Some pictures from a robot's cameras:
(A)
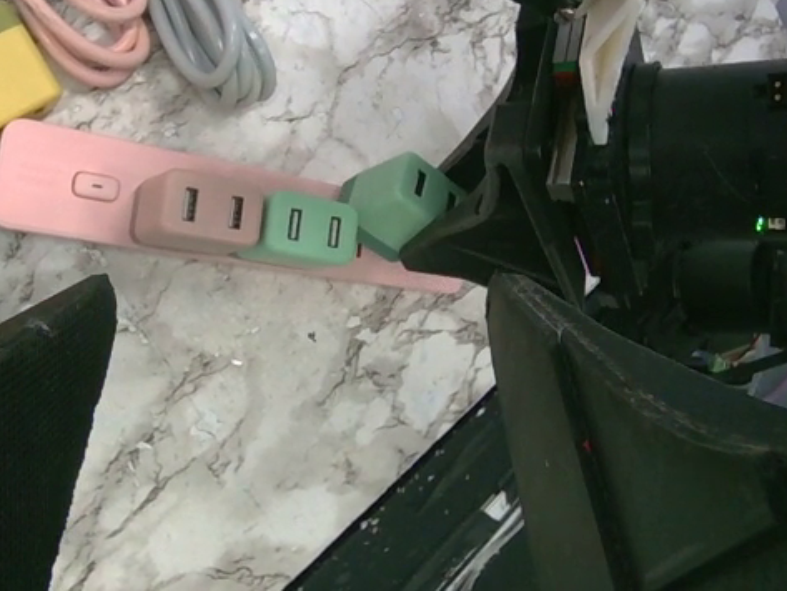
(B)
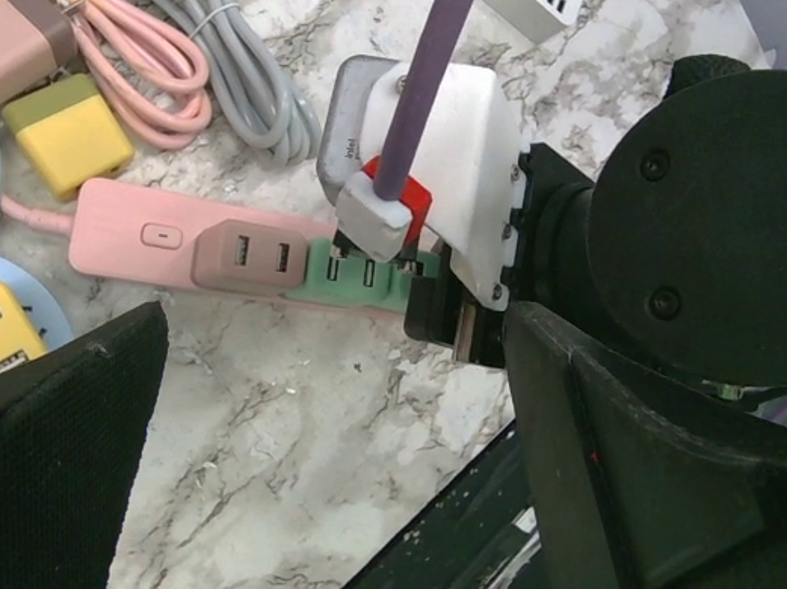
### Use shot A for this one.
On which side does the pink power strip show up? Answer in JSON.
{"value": "left"}

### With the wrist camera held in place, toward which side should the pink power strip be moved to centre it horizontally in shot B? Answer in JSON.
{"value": "right"}

